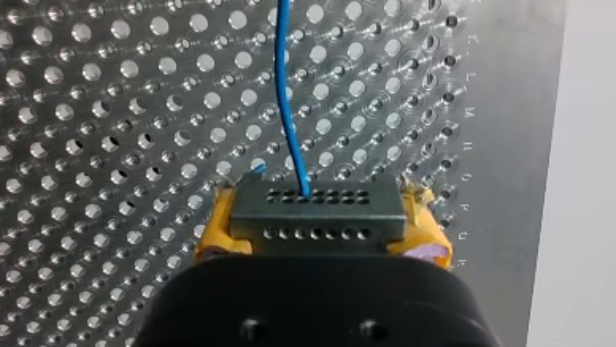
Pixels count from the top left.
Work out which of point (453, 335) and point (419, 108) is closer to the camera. point (453, 335)
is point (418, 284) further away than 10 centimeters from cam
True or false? false
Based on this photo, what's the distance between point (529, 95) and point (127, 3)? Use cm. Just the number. 22.3
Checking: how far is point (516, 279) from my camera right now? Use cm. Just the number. 31.7
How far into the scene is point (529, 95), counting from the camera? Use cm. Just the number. 26.9
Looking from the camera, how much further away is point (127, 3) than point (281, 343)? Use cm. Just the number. 17.4
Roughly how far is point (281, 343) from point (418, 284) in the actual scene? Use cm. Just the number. 2.5
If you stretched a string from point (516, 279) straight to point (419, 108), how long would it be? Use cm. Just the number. 14.1
